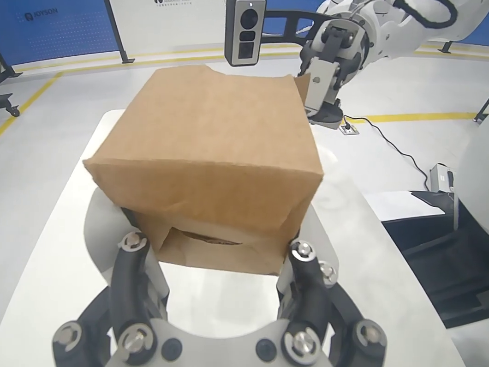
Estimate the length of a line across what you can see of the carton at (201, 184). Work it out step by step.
Actual span ~ 10.5 cm
Endpoints: (192, 266), (214, 70)
Span in pixels = sqrt((214 - 192)**2 + (266 - 70)**2) = 197 px
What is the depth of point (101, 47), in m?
2.669
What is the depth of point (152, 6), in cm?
239.7
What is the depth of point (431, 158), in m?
1.442
